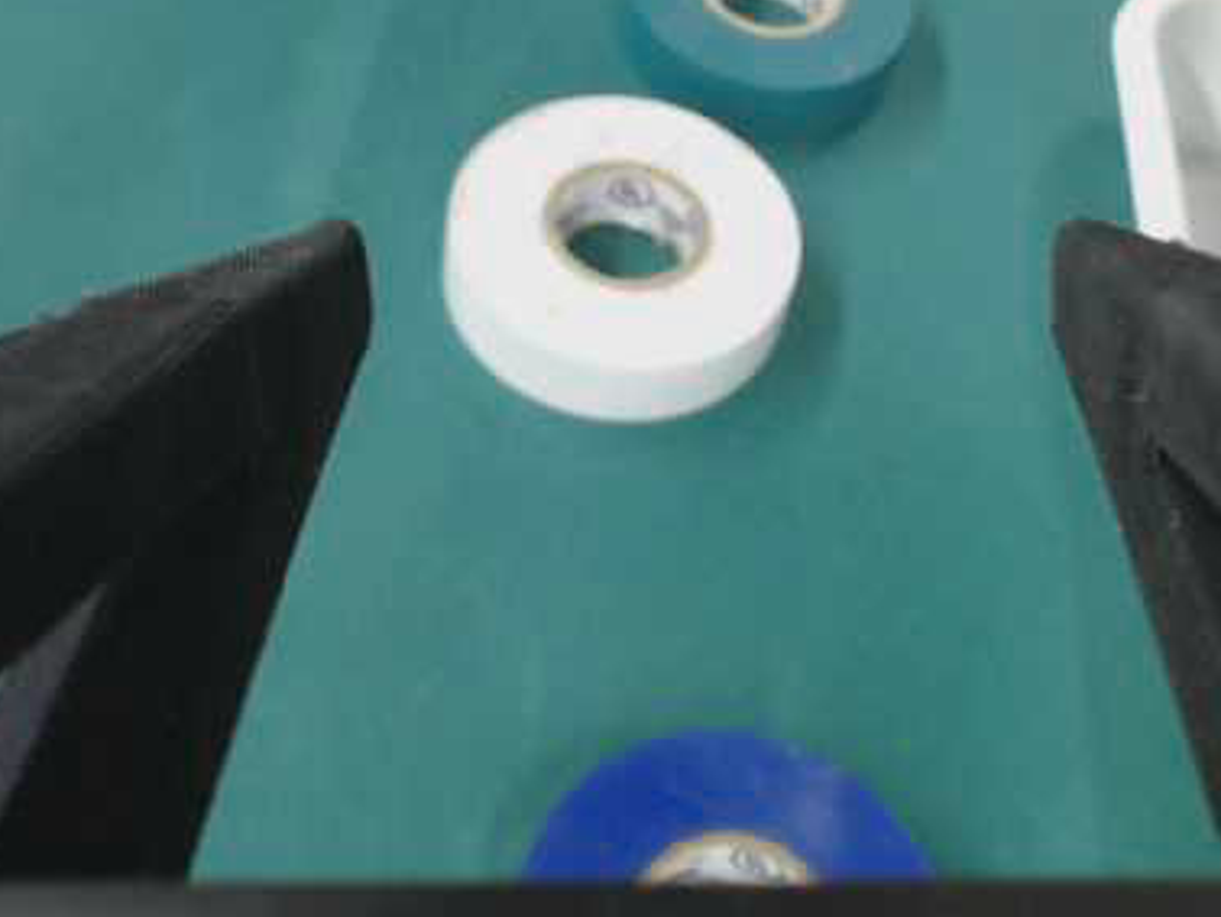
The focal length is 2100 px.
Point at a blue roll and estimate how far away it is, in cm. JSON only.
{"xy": [727, 818], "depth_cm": 36.2}
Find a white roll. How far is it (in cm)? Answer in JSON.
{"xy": [623, 254], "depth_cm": 45.4}
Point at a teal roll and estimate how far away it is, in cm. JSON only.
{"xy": [769, 4], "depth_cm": 50.8}
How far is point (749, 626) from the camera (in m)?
0.41
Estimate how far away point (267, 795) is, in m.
0.37
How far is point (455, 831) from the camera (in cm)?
36.8
